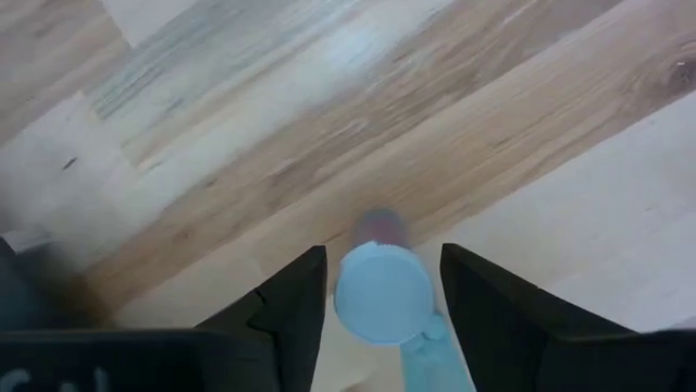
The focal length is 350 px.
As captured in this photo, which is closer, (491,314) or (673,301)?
(491,314)

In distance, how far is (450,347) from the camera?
155 mm

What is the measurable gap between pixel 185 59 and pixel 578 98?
0.158 metres

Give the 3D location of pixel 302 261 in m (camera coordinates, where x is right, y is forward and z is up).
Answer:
(-0.013, 0.091, -0.016)

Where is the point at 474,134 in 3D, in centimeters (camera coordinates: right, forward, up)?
(5.0, 14.2, 2.6)

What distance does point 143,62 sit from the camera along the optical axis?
0.468 feet

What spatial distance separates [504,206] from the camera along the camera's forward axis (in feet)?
0.483

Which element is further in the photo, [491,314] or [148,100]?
[148,100]

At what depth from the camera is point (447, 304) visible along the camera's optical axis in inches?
3.93

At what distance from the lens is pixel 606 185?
144 millimetres

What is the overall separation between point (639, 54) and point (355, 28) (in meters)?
0.111

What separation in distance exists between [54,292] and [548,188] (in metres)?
0.225

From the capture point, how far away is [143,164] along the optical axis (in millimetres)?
150

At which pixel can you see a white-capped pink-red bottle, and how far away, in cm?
(381, 294), 9.1 cm

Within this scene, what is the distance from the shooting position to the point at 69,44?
0.142 meters

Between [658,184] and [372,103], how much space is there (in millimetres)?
122

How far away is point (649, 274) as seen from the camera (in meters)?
0.150
